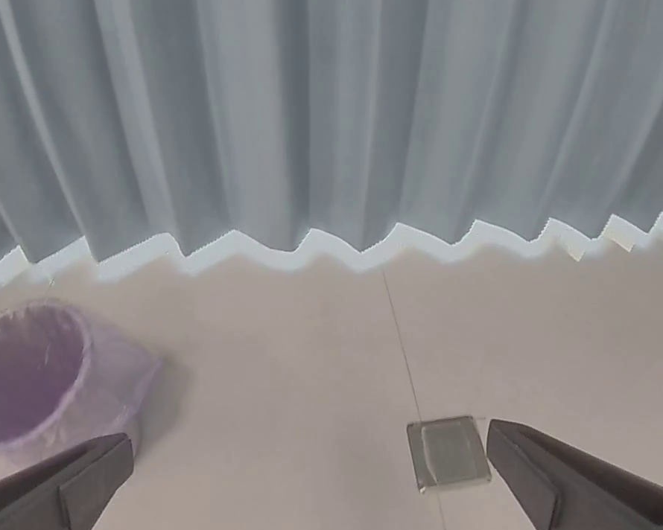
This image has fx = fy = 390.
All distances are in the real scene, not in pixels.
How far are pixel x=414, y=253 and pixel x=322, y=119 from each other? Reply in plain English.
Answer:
I get 38.0 centimeters.
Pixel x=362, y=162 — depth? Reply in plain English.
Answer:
Pixel x=362, y=162 sits about 71.7 centimeters away.
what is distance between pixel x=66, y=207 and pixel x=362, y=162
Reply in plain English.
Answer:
About 71.0 centimeters, straight-line.
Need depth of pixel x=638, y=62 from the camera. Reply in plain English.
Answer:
Depth: 59.1 centimeters.
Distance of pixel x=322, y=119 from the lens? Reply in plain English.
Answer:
Approximately 70.1 centimeters.
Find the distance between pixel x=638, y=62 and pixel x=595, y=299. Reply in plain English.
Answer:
About 51.6 centimeters apart.
